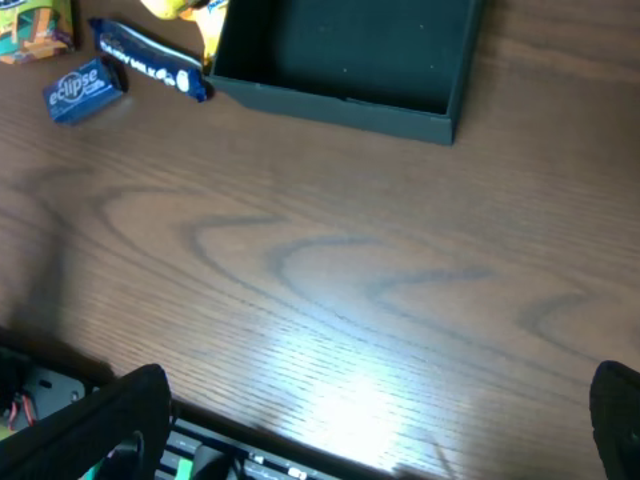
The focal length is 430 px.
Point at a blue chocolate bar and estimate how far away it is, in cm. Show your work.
Pixel: (88, 88)
Endpoints: (49, 111), (117, 73)
Size in the image = sqrt((117 - 49)^2 + (111 - 73)^2) = 78 px
Physical size ≈ 8.1 cm
Distance = focal length * physical size / size in the image = 430 * 8.1 / 78 = 44.7 cm
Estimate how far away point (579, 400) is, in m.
0.359
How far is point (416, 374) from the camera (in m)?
0.385
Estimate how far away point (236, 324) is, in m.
0.418
